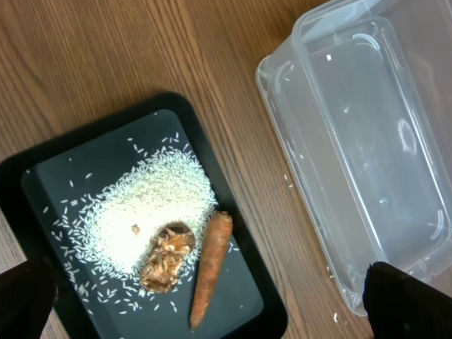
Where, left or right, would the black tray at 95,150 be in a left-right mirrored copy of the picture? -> right
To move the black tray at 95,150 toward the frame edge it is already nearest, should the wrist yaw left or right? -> right
